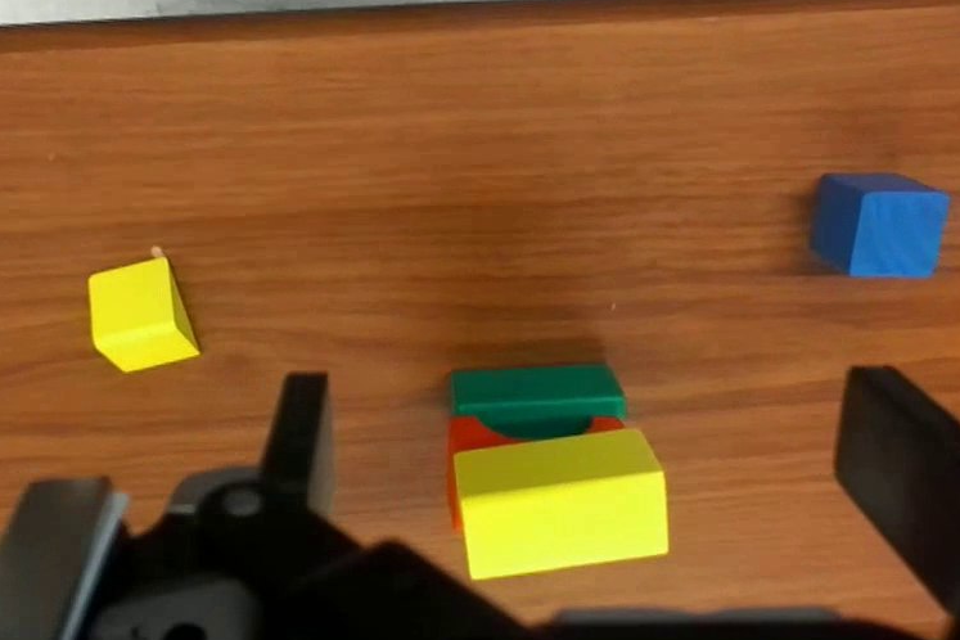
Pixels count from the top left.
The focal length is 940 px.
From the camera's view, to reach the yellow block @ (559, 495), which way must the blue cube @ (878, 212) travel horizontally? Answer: left
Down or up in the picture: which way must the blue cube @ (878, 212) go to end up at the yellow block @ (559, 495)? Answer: down
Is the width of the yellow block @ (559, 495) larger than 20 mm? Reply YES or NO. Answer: YES
